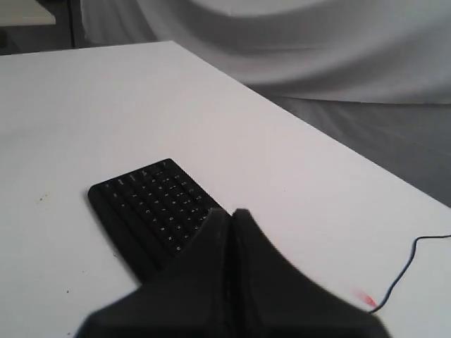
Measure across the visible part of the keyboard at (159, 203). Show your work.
Physical span ≈ 14.9 cm
Edge pixels: (111, 239), (193, 179)
Span in the image = sqrt((193 - 111)^2 + (239 - 179)^2) = 102 px
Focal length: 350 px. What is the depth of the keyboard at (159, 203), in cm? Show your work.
Depth = focal length * physical span / span in the image = 350 * 14.9 / 102 = 51.1 cm
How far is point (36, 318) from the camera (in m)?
0.353
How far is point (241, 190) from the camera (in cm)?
56.5
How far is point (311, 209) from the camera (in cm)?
55.1
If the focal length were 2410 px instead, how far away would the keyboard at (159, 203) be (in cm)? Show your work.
Depth = focal length * physical span / span in the image = 2410 * 14.9 / 102 = 352.0 cm
